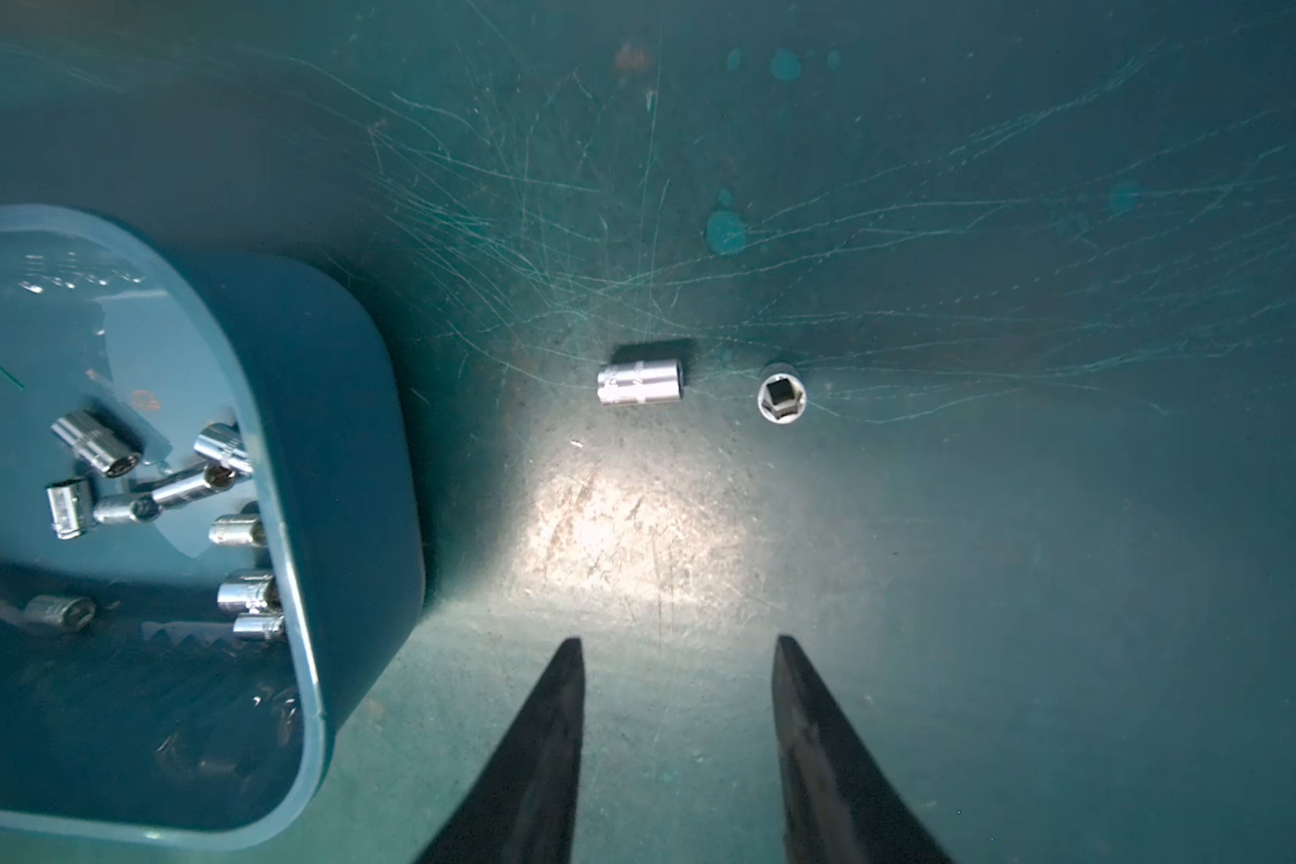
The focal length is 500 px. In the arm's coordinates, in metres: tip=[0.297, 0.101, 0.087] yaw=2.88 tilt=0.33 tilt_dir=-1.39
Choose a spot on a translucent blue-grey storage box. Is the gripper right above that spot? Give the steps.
Translucent blue-grey storage box: pixel (144, 724)
Spot straight below the gripper: (712, 519)
Offset right in the image ~ -0.199 m
Offset up in the image ~ -0.073 m
Image right, in the arm's axes = (cos(yaw), sin(yaw)) = (cos(2.88), sin(2.88)) = (-0.966, 0.259)
Image up, in the arm's axes = (-sin(yaw), cos(yaw)) = (-0.259, -0.966)
Move = offset right * image right + offset up * image up = -0.199 * (-0.966, 0.259) + (-0.073) * (-0.259, -0.966) = (0.211, 0.019) m
Goal = tip + move = (0.297, 0.101) + (0.211, 0.019) = (0.508, 0.120) m
Length of the move = sqrt(0.211**2 + 0.019**2) = 0.212 m
Lined up (within 0.02 m)? 0.212 >= 0.02, so no
